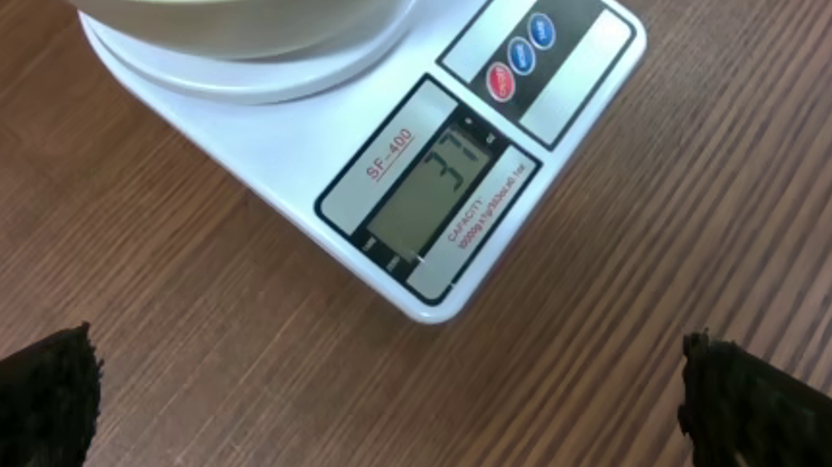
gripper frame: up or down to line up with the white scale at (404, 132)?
down
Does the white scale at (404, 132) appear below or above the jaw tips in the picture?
above
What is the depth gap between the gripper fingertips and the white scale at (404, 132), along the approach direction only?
13.8 centimetres
